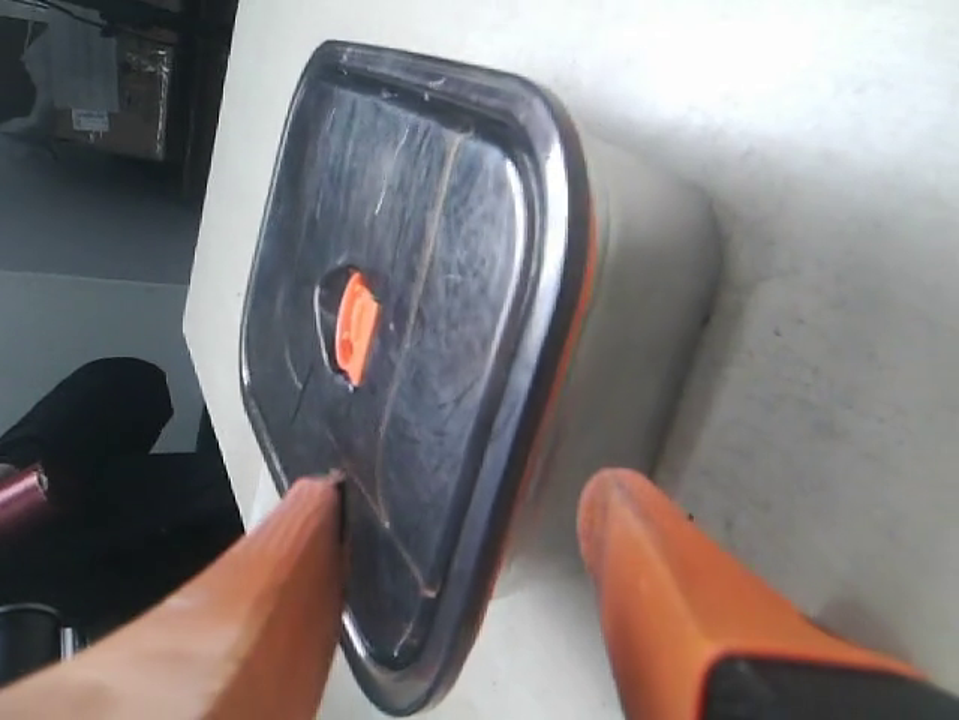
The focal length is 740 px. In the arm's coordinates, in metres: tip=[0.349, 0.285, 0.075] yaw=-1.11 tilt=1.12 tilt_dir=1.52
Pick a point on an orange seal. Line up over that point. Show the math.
Orange seal: at (580, 300)
Spot straight below the gripper: (829, 500)
Offset right in the image ≈ -0.006 m
Offset up in the image ≈ 0.040 m
Image right, in the arm's axes = (cos(yaw), sin(yaw)) = (cos(-1.11), sin(-1.11)) = (0.445, -0.896)
Image up, in the arm's axes = (-sin(yaw), cos(yaw)) = (0.896, 0.445)
Move = offset right * image right + offset up * image up = -0.006 * (0.445, -0.896) + 0.040 * (0.896, 0.445) = (0.033, 0.023) m
Goal = tip + move = (0.349, 0.285) + (0.033, 0.023) = (0.382, 0.308) m
Length of the move = sqrt(0.033^2 + 0.023^2) = 0.040 m
Lined up before the move (within 0.02 m)? 0.040 >= 0.02, so no
